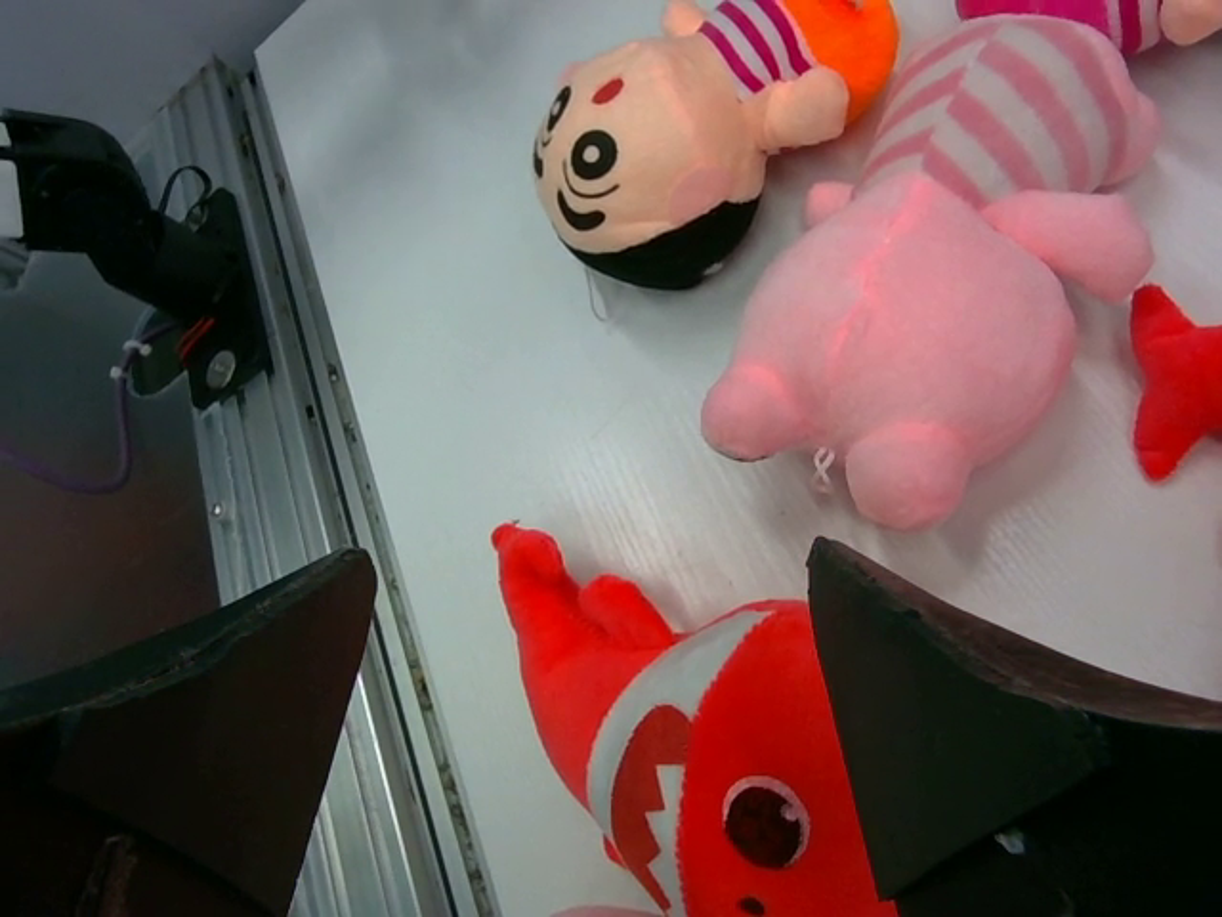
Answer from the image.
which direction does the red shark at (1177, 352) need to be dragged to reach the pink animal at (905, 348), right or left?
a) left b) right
a)
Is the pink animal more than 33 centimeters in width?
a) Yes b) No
b)
